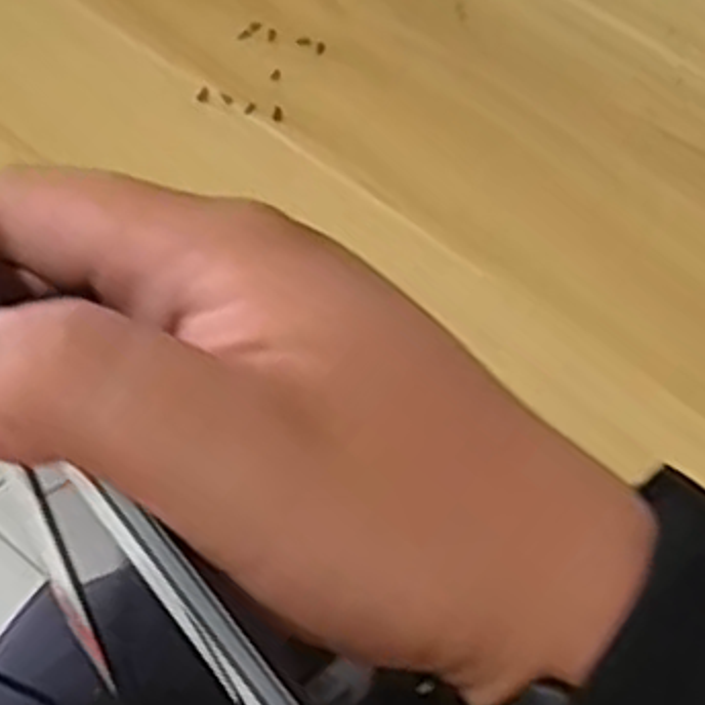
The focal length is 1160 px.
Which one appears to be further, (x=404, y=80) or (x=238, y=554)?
(x=404, y=80)

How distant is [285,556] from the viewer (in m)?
0.177

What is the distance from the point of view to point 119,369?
0.165 metres

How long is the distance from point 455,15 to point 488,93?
4.6 cm

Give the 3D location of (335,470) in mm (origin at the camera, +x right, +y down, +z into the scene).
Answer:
(-3, 18, 177)

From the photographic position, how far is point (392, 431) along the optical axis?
18.1 cm

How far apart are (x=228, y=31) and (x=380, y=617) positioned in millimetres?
388

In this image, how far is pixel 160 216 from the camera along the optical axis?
0.205m

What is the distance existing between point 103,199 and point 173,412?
0.060 meters

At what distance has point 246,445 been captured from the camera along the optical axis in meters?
0.171

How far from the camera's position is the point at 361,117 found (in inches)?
19.89

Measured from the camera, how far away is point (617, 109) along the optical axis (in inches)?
19.50

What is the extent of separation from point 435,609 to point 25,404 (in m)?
0.070

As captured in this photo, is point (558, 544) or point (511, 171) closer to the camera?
point (558, 544)

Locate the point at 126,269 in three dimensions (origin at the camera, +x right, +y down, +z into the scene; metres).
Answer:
(-0.040, -0.015, 0.207)

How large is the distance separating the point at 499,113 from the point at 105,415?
367 mm

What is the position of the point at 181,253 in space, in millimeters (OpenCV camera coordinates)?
(-29, -17, 201)

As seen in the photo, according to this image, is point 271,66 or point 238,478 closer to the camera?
point 238,478

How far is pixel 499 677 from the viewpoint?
7.71 inches

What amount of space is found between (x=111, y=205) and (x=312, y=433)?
0.063 meters

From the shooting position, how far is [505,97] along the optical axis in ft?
1.648
